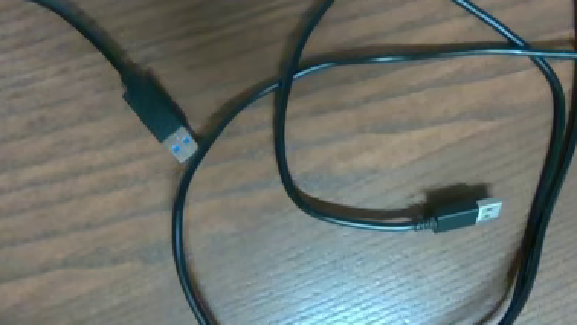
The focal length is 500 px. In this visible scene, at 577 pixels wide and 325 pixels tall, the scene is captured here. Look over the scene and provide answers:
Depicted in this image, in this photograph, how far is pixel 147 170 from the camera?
0.776 feet

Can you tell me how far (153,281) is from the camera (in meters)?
0.235

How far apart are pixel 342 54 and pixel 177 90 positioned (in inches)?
3.10

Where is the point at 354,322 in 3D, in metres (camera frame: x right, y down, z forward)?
(0.032, 0.077, 0.235)

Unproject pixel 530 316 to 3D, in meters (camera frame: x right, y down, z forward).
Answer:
(0.122, 0.078, 0.234)

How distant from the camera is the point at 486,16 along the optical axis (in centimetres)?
23.5

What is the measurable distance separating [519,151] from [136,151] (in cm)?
18.4

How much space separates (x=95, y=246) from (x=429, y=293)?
15.8 cm

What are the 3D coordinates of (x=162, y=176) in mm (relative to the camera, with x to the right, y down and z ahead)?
(-57, 7, 236)

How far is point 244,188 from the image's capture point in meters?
0.236

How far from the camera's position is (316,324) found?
23.5 centimetres

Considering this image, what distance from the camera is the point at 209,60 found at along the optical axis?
0.238 metres

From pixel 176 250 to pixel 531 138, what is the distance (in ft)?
0.592

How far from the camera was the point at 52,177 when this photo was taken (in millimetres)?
237

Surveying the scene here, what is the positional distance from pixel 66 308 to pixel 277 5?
0.170m

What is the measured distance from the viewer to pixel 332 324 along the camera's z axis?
0.235 m

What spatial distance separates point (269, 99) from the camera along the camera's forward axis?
0.778 ft
